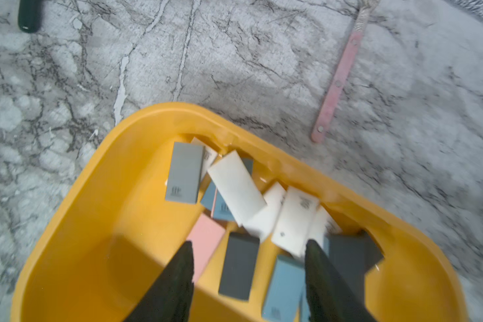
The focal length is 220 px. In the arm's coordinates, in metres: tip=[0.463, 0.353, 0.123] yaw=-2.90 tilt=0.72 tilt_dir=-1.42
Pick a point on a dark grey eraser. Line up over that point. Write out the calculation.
Dark grey eraser: at (239, 266)
Spot straight below the gripper: (243, 225)
Gap right in the picture ≈ -0.003 m
Gap up in the picture ≈ -0.028 m
Picture right, in the arm's axes = (cos(yaw), sin(yaw)) = (cos(-2.90), sin(-2.90)) = (-0.971, -0.239)
Picture up, in the arm's axes = (-sin(yaw), cos(yaw)) = (0.239, -0.971)
Move = gap right * picture right + gap up * picture up = -0.003 * (-0.971, -0.239) + (-0.028) * (0.239, -0.971) = (-0.004, 0.028) m
Goal = tip + move = (0.463, 0.353) + (-0.004, 0.028) = (0.459, 0.381) m
Length of the move = sqrt((-0.004)^2 + 0.028^2) = 0.028 m
Lined up before moving (within 0.02 m)? 0.028 >= 0.02, so no
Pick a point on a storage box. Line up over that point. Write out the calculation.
Storage box: at (72, 262)
Spot straight below the gripper: (243, 225)
Gap right in the picture ≈ -0.116 m
Gap up in the picture ≈ -0.020 m
Picture right, in the arm's axes = (cos(yaw), sin(yaw)) = (cos(-2.90), sin(-2.90)) = (-0.971, -0.239)
Picture up, in the arm's axes = (-sin(yaw), cos(yaw)) = (0.239, -0.971)
Move = gap right * picture right + gap up * picture up = -0.116 * (-0.971, -0.239) + (-0.020) * (0.239, -0.971) = (0.108, 0.047) m
Goal = tip + move = (0.463, 0.353) + (0.108, 0.047) = (0.571, 0.400) m
Length of the move = sqrt(0.108^2 + 0.047^2) = 0.118 m
Lined up before moving (within 0.02 m)? 0.118 >= 0.02, so no
